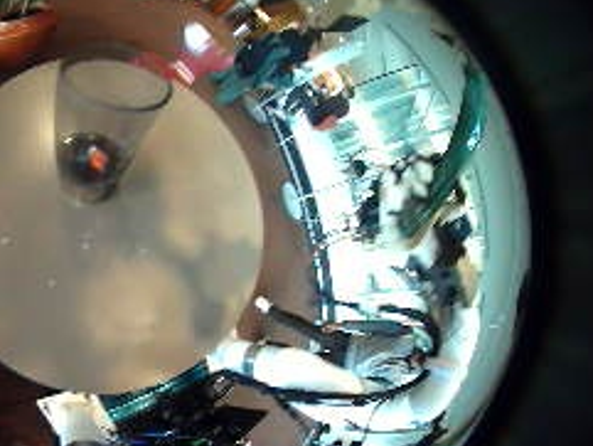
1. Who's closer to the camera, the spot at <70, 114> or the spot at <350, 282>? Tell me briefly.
The spot at <70, 114>.
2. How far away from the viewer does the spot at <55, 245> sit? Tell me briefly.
About 111 millimeters from the camera.
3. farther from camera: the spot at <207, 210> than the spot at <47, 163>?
Yes.
